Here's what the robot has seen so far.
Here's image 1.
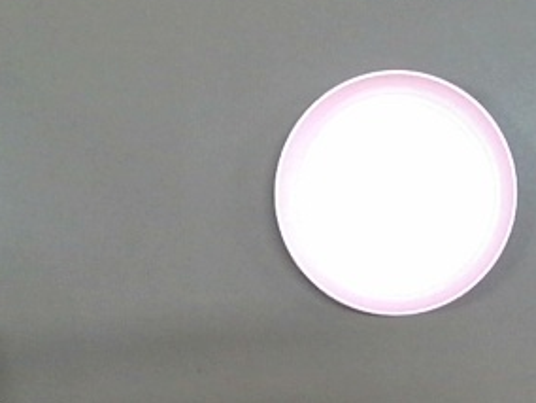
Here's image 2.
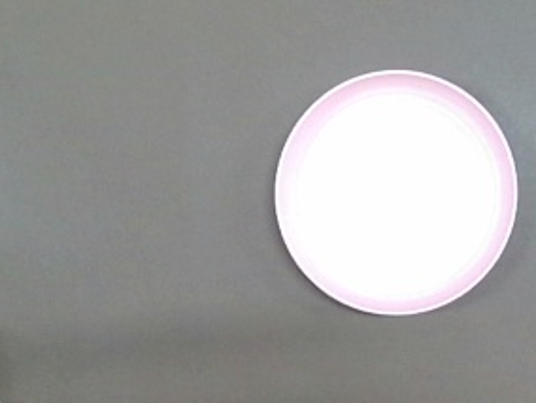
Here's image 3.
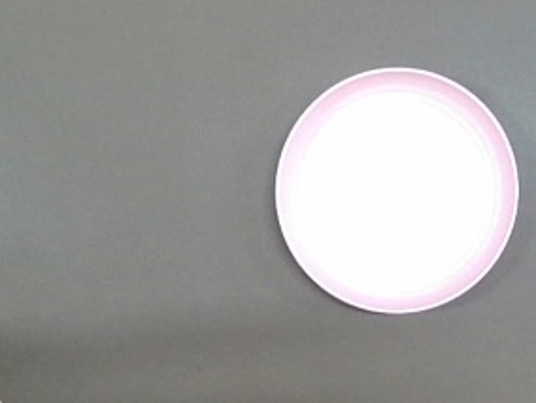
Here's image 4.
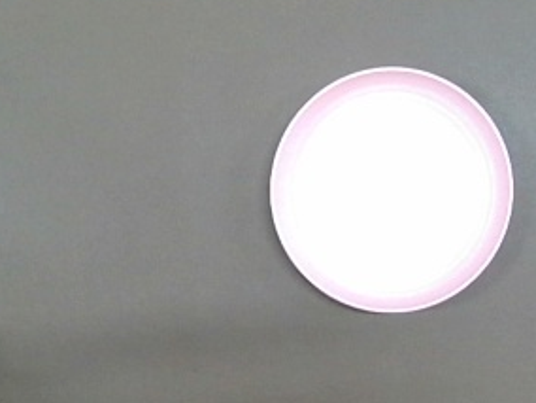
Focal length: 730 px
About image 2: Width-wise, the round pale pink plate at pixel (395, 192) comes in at 0.196 meters.
